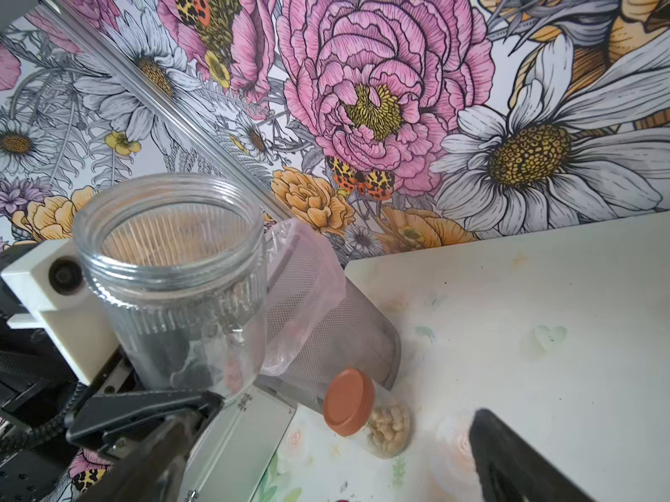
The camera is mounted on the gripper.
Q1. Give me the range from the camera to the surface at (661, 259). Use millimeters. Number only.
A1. 319

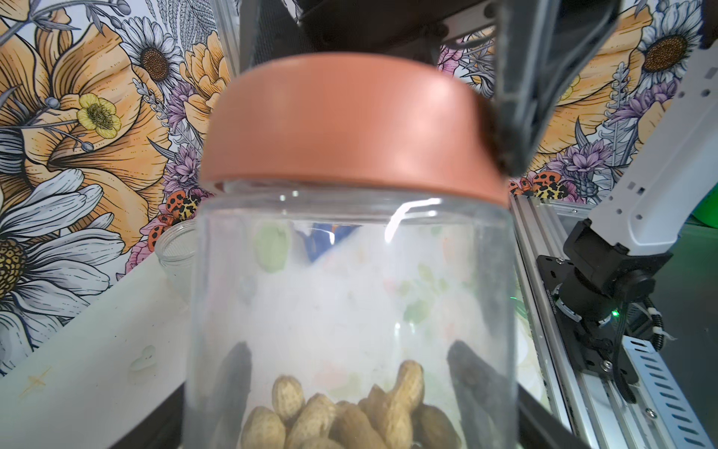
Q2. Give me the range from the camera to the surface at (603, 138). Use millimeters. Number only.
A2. 540

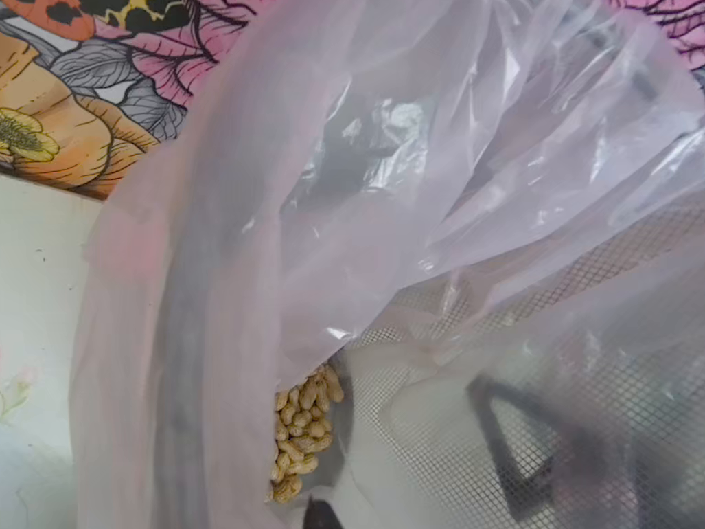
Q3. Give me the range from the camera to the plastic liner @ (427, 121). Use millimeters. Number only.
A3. 163

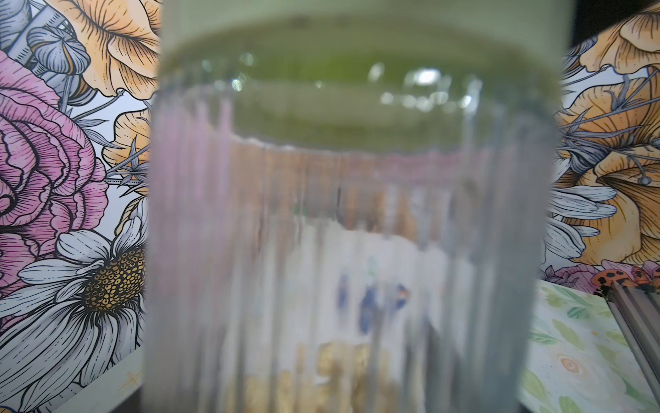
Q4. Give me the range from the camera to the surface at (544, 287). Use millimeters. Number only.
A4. 500

